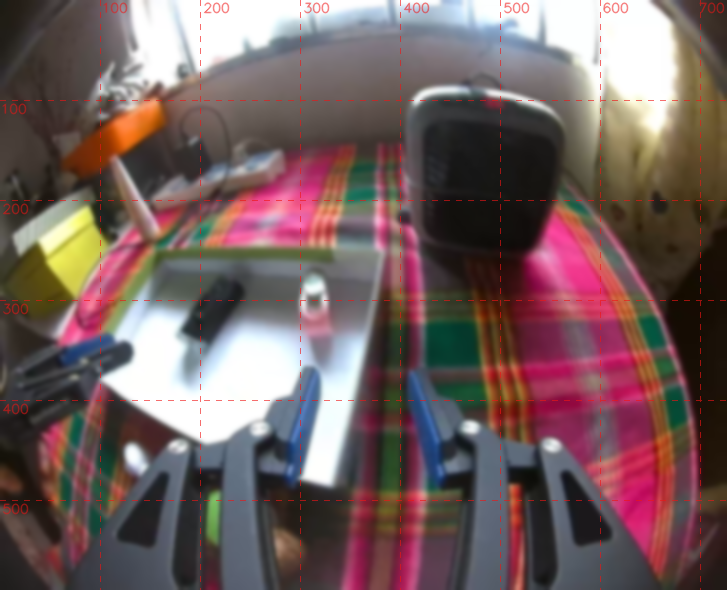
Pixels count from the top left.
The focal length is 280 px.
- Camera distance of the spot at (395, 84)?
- 37.1 cm
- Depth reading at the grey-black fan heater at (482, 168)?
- 15.7 cm
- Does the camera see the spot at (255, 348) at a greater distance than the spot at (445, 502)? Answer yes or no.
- yes
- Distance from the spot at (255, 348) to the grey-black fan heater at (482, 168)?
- 20.0 cm
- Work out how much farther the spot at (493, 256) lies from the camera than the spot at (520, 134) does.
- 8.0 cm
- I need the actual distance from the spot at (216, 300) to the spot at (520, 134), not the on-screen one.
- 24.6 cm
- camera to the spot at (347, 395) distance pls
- 16.2 cm
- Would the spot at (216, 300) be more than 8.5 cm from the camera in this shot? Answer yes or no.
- yes
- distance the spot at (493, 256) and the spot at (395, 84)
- 38.1 cm
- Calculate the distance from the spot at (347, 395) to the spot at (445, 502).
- 8.6 cm
